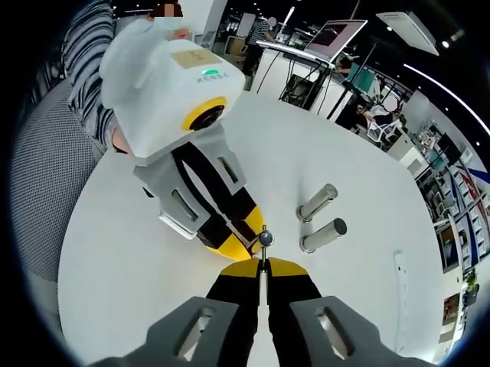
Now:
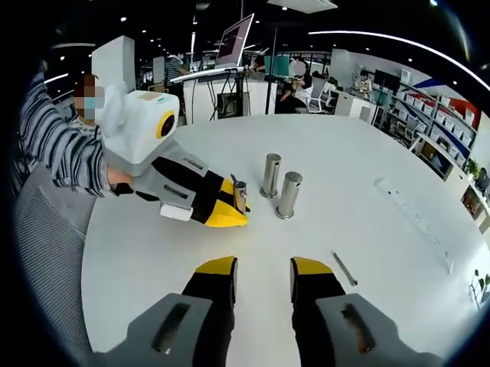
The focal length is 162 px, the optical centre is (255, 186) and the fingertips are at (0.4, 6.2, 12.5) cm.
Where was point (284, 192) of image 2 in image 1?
[321, 231]
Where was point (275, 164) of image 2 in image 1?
[328, 198]
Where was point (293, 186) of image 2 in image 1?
[334, 235]
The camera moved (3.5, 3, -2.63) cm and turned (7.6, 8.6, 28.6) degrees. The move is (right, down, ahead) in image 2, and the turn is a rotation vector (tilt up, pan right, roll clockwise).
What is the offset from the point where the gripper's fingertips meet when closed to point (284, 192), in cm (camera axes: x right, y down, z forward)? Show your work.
Match in image 1: (321, 231)
Lens distortion: too large to triangulate
Estimated depth ≈ 19.3 cm
Right of the camera = (x - centre x) × depth / focal length = (284 - 255) × 19.3 / 162 = 3.5 cm
Down from the camera = (y - centre y) × depth / focal length = (192 - 186) × 19.3 / 162 = 0.7 cm
From the fingertips = (right, down, depth) - fingertips = (3.5, 0.7, 19.3) - (0.4, 6.2, 12.5) = (3.1, -5.5, 6.8) cm
Would the fingertips close on that exact spot? no
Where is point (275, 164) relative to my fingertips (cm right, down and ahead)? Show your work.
Match in image 1: (328, 198)
Lens distortion: too large to triangulate
Estimated depth ≈ 20.9 cm
Right of the camera = (x - centre x) × depth / focal length = (275 - 255) × 20.9 / 162 = 2.6 cm
Down from the camera = (y - centre y) × depth / focal length = (164 - 186) × 20.9 / 162 = -2.8 cm
From the fingertips = (right, down, depth) - fingertips = (2.6, -2.8, 20.9) - (0.4, 6.2, 12.5) = (2.2, -9.0, 8.4) cm
Would the fingertips close on that exact spot? no
